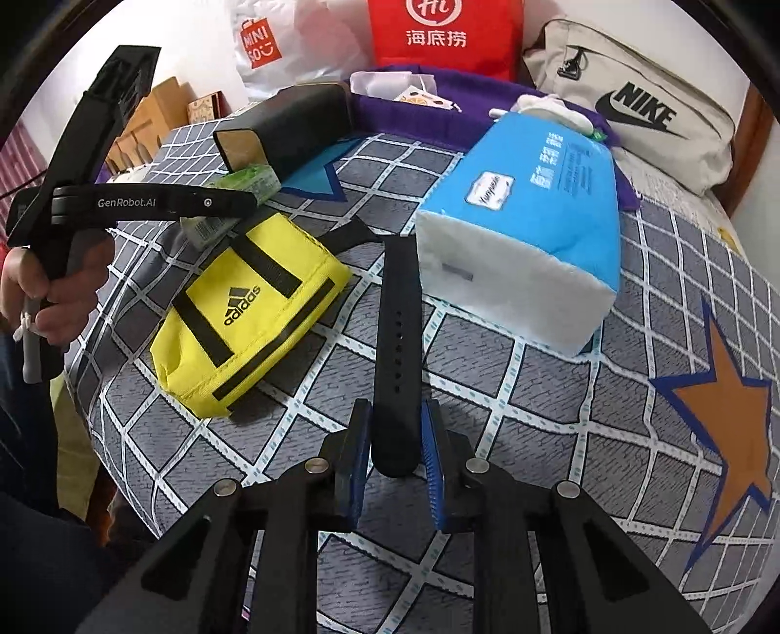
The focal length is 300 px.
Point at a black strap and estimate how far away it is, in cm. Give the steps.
Location: (399, 351)
Endpoints: (375, 355), (422, 356)
Span in the image = √((422 − 375)² + (356 − 355)²) = 47 px
True span ≈ 2.1 cm
Depth = focal length × true span ÷ span in the image = 300 × 2.1 ÷ 47 = 13.4 cm
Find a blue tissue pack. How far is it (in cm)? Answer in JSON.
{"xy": [532, 225], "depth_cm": 10.1}
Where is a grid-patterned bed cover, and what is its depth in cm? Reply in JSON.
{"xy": [536, 420], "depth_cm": 11.8}
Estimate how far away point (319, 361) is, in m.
0.142
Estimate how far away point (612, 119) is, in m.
0.240
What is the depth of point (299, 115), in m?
0.200
